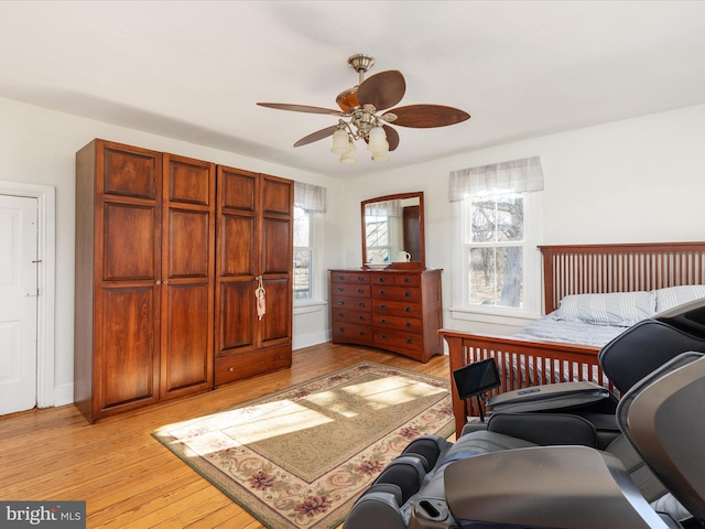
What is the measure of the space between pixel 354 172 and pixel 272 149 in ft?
4.71

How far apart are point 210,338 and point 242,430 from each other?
1054 millimetres

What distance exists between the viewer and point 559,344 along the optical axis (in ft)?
5.52

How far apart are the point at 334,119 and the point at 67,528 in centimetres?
314

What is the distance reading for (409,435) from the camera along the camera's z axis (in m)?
2.42

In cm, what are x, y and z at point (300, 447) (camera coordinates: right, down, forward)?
(-34, 118, 228)

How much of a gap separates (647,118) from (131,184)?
444 cm

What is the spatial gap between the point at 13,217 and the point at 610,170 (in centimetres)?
517

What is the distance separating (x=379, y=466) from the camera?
2.07 meters

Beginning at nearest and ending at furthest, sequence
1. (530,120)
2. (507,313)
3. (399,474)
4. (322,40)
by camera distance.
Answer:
(399,474) → (322,40) → (530,120) → (507,313)

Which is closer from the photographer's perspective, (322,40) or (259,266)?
(322,40)

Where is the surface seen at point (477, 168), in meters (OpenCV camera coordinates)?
(1.44, -1.11, 4.08)

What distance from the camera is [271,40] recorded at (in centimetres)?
203

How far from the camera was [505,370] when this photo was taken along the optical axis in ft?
6.36

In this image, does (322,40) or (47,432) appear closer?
(322,40)

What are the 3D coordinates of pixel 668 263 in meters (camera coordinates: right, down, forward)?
(2.67, 0.00, 3.00)

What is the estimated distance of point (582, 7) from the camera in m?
1.79

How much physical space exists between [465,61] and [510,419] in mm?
2114

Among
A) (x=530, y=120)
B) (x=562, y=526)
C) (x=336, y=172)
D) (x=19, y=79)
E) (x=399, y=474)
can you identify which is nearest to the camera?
(x=562, y=526)

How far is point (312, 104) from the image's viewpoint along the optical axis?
9.30ft

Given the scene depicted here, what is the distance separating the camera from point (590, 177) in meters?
3.43

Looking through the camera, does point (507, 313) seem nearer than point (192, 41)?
No

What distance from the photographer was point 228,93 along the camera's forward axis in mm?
2664
